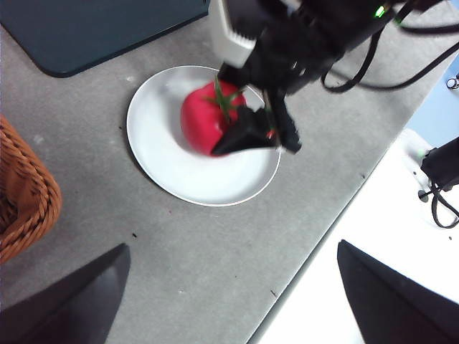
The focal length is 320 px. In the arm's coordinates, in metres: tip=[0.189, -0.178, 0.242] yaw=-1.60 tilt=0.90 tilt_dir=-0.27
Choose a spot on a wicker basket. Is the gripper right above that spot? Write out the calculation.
Wicker basket: pixel (31, 198)
Going straight down, the gripper lands at: (168, 313)
Error right in the image ≈ -0.122 m
Error up in the image ≈ 0.073 m
Image right, in the arm's axes = (cos(yaw), sin(yaw)) = (cos(-1.60), sin(-1.60)) = (-0.029, -1.000)
Image up, in the arm's axes = (-sin(yaw), cos(yaw)) = (1.000, -0.029)
Move = error right × image right + error up × image up = -0.122 × (-0.029, -1.000) + 0.073 × (1.000, -0.029) = (0.077, 0.120) m
Goal = tip + move = (0.189, -0.178) + (0.077, 0.120) = (0.266, -0.058) m
Length of the move = √(0.077² + 0.120²) = 0.143 m
Lined up (within 0.02 m)? 0.143 ≥ 0.02, so no
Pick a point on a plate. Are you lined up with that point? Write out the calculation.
Plate: pixel (230, 179)
Going straight down, the gripper lands at: (168, 313)
Error right in the image ≈ 0.058 m
Error up in the image ≈ 0.146 m
Image right, in the arm's axes = (cos(yaw), sin(yaw)) = (cos(-1.60), sin(-1.60)) = (-0.029, -1.000)
Image up, in the arm's axes = (-sin(yaw), cos(yaw)) = (1.000, -0.029)
Move = error right × image right + error up × image up = 0.058 × (-0.029, -1.000) + 0.146 × (1.000, -0.029) = (0.144, -0.062) m
Goal = tip + move = (0.189, -0.178) + (0.144, -0.062) = (0.333, -0.240) m
Length of the move = √(0.144² + (-0.062)²) = 0.157 m
Lined up (within 0.02 m)? 0.157 ≥ 0.02, so no
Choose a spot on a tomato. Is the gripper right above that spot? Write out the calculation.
Tomato: pixel (208, 114)
Going straight down, the gripper lands at: (168, 313)
Error right in the image ≈ 0.014 m
Error up in the image ≈ 0.180 m
Image right, in the arm's axes = (cos(yaw), sin(yaw)) = (cos(-1.60), sin(-1.60)) = (-0.029, -1.000)
Image up, in the arm's axes = (-sin(yaw), cos(yaw)) = (1.000, -0.029)
Move = error right × image right + error up × image up = 0.014 × (-0.029, -1.000) + 0.180 × (1.000, -0.029) = (0.180, -0.019) m
Goal = tip + move = (0.189, -0.178) + (0.180, -0.019) = (0.369, -0.197) m
Length of the move = √(0.180² + (-0.019)²) = 0.181 m
Lined up (within 0.02 m)? 0.181 ≥ 0.02, so no
